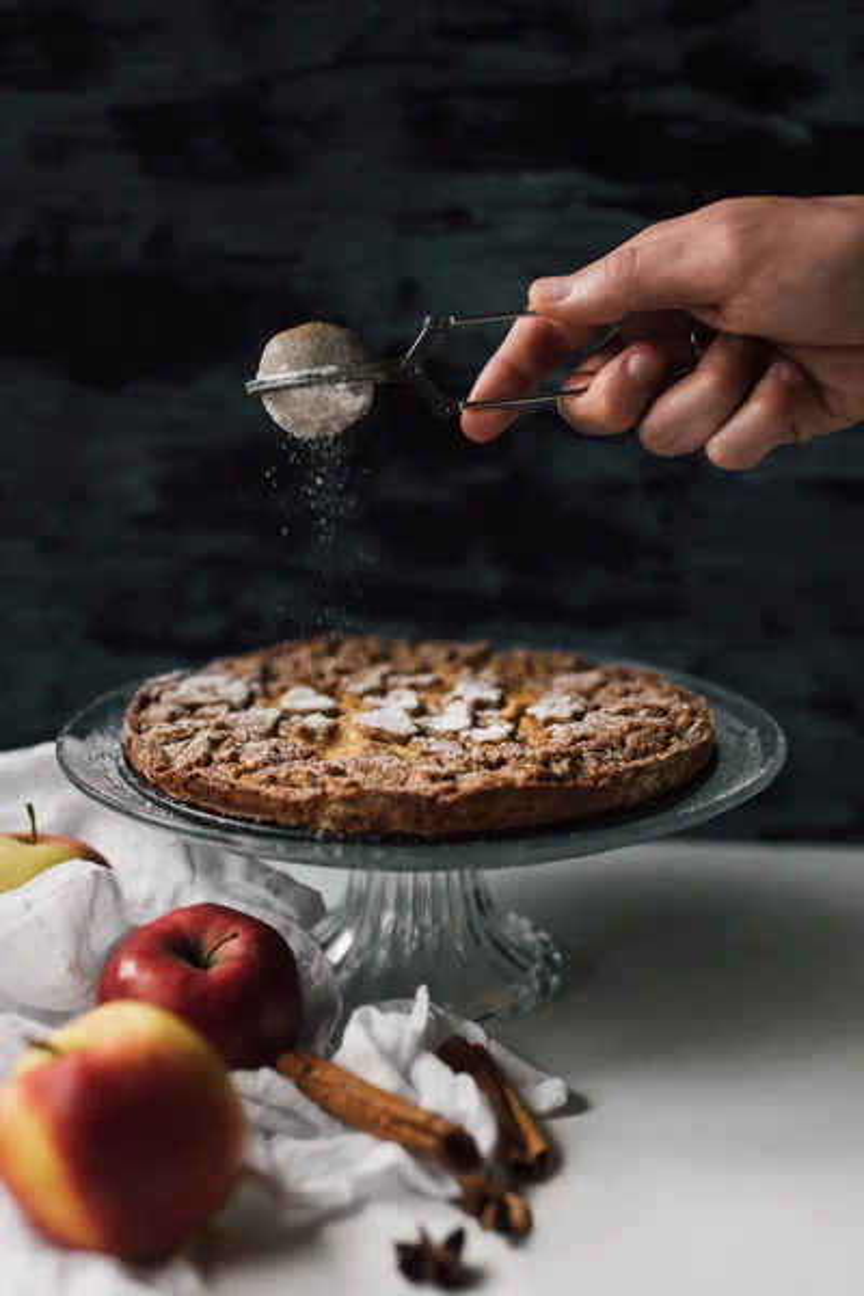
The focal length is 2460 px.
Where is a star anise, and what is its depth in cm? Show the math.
Location: (435, 1262)
Edge pixels: (396, 1249), (474, 1273)
Span in pixels = √((474 - 396)² + (1273 - 1249)²) = 82 px
Real span ≈ 2.8 cm
Depth = focal length × real span / span in pixels = 2460 × 2.8 / 82 = 84.0 cm
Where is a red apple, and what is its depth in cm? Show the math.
Location: (214, 979)
Edge pixels: (124, 940), (301, 1018)
Span in pixels = √((301 - 124)² + (1018 - 940)²) = 193 px
Real span ≈ 7.4 cm
Depth = focal length × real span / span in pixels = 2460 × 7.4 / 193 = 94.3 cm
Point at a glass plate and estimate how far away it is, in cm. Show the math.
Location: (478, 852)
Edge pixels: (76, 787), (776, 774)
Span in pixels = √((776 - 76)² + (787 - 774)²) = 700 px
Real span ≈ 28.4 cm
Depth = focal length × real span / span in pixels = 2460 × 28.4 / 700 = 99.8 cm
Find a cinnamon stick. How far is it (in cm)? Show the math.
Location: (381, 1111)
Edge pixels: (279, 1059), (480, 1163)
Span in pixels = √((480 - 279)² + (1163 - 1059)²) = 226 px
Real span ≈ 8.3 cm
Depth = focal length × real span / span in pixels = 2460 × 8.3 / 226 = 90.3 cm
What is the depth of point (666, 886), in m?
1.202
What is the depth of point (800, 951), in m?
1.111
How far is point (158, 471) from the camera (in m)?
1.258
